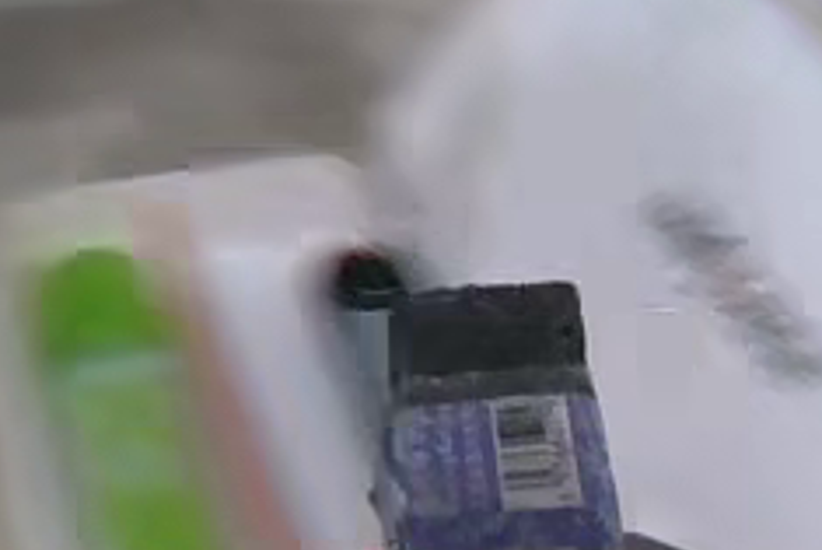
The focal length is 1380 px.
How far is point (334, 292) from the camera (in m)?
0.289
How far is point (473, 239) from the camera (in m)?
0.283
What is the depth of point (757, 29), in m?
0.243
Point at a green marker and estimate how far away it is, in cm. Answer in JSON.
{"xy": [99, 327], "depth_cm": 29.1}
